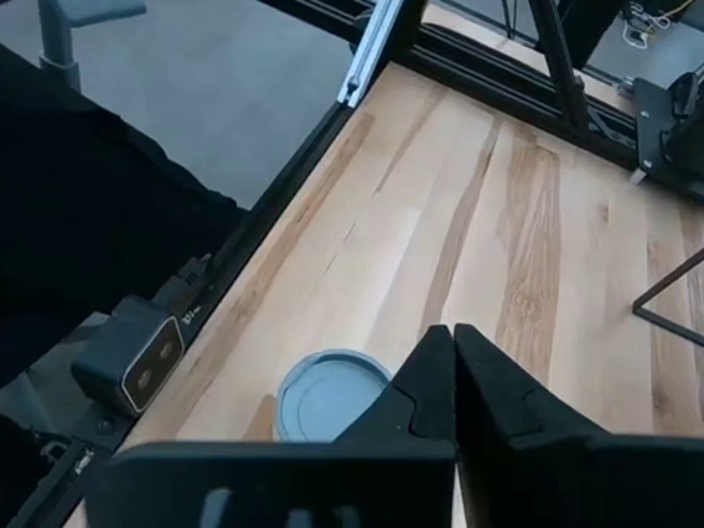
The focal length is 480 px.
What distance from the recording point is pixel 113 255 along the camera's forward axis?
494mm

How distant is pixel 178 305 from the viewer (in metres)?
0.281

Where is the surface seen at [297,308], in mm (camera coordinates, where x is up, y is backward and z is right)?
(-31, -331, -36)

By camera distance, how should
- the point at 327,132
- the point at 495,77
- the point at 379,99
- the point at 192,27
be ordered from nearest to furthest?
1. the point at 327,132
2. the point at 379,99
3. the point at 495,77
4. the point at 192,27

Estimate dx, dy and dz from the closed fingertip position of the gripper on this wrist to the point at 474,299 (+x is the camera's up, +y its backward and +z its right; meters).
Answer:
(-0.008, -0.257, 0.074)

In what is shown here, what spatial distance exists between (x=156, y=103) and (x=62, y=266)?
1279 mm

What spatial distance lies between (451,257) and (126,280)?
318 millimetres

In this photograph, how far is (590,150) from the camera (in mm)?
515

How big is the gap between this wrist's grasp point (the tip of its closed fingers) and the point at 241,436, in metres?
0.204

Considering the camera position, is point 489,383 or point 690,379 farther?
point 690,379

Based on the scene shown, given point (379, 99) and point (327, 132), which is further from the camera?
point (379, 99)

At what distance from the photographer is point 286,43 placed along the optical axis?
6.358ft

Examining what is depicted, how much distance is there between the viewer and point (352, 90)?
0.473m

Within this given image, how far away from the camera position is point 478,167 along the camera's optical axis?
46.1 centimetres

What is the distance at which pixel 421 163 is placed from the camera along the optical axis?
44.6cm

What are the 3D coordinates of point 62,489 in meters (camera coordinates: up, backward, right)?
(-0.110, -0.247, -0.141)

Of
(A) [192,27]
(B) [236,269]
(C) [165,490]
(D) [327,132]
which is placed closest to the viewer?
(C) [165,490]

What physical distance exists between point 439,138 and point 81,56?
5.320ft

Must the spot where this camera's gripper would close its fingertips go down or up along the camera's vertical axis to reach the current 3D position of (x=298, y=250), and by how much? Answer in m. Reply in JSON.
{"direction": "up", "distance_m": 0.030}

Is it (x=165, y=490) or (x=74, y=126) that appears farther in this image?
(x=74, y=126)

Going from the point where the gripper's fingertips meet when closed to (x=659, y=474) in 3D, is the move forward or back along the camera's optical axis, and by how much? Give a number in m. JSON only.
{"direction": "back", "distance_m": 0.074}

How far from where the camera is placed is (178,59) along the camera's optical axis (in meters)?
1.746

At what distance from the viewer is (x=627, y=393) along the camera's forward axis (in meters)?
0.338

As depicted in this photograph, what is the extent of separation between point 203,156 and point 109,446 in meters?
1.348

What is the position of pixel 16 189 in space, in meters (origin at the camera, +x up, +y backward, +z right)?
(0.072, -0.496, -0.322)

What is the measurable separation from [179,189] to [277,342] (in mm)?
319

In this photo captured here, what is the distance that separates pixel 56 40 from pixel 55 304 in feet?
1.314
